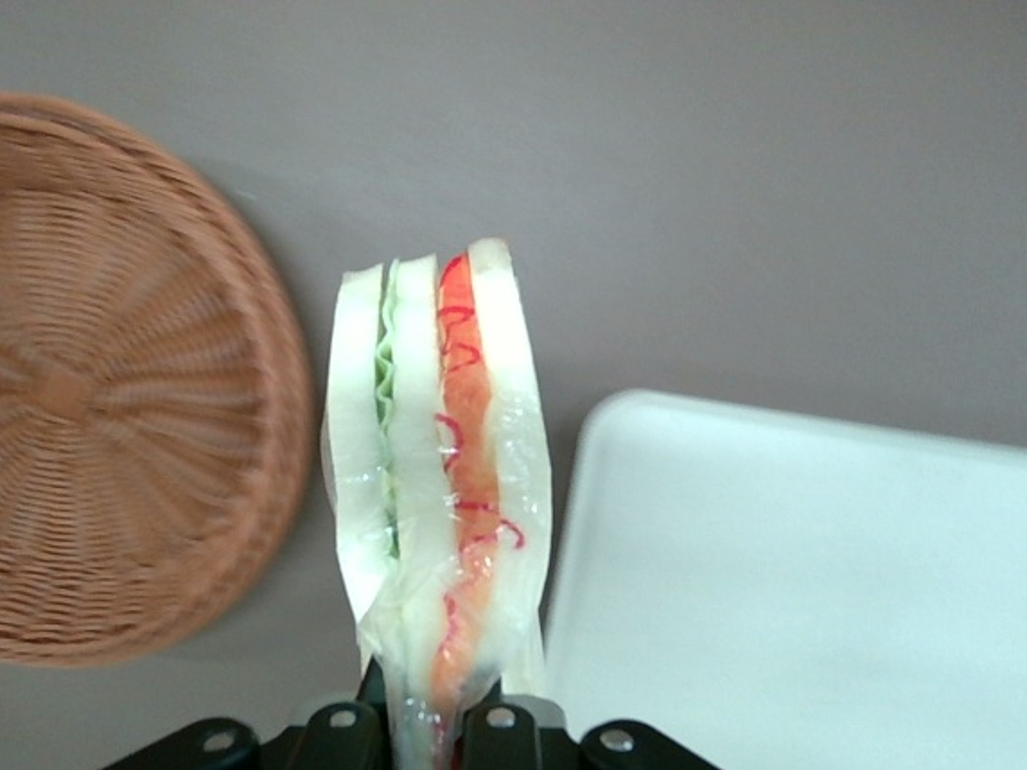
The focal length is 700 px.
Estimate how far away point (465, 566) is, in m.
0.137
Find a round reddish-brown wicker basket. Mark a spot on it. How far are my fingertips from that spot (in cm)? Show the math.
Where the fingertips would meet: at (443, 663), depth ≈ 16.3 cm
Round reddish-brown wicker basket: at (117, 408), depth ≈ 39.0 cm
Ahead = object depth - fingertip depth = 39.0 - 16.3 = 22.7 cm
Right of the fingertips ≈ -20.0 cm
Down from the fingertips ≈ -7.0 cm
Total distance = sqrt(ahead^2 + right^2 + down^2) = sqrt(22.7^2 + (-20.0)^2 + (-7.0)^2) = 31.1 cm
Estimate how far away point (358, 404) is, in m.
0.158
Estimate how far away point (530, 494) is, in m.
0.145
